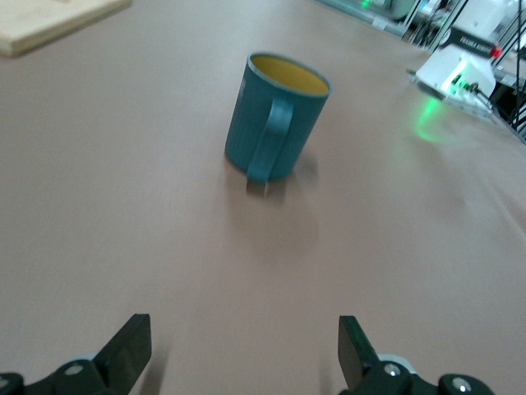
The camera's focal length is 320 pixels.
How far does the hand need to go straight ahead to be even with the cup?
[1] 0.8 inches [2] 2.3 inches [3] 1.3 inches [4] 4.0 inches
[4]
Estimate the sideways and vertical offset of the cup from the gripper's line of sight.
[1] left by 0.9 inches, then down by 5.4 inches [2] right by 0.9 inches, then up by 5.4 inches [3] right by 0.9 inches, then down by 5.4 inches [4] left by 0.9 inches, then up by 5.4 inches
[2]
